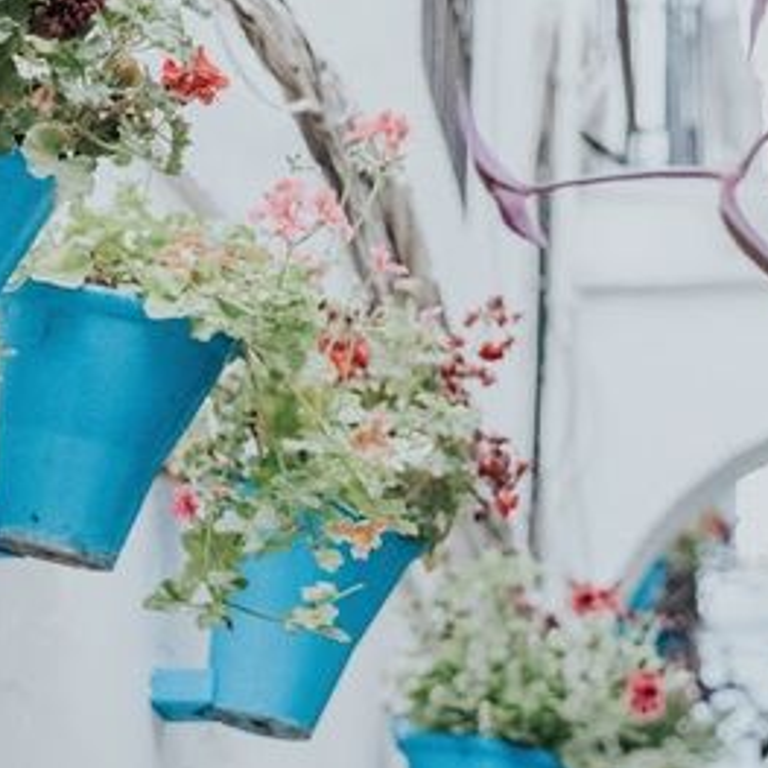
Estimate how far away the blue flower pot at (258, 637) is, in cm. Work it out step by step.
Edge pixels: (155, 712), (419, 544)
Physical size ≈ 37.5 cm
Apparent size = √((419 − 155)² + (712 − 544)²) = 313 px
Focal length ≈ 3340 px
Depth = focal length × physical size / apparent size = 3340 × 37.5 / 313 = 400.2 cm
